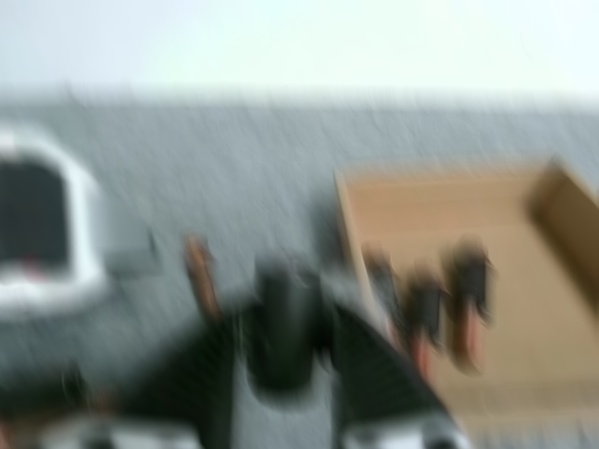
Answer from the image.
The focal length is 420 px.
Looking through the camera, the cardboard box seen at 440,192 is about 11.2 inches away.
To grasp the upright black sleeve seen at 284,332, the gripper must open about 0.7 inches.
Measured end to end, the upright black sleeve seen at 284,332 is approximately 1.5 inches.
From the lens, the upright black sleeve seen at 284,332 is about 4.6 inches away.
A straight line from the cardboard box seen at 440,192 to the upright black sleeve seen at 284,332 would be 7.8 inches long.
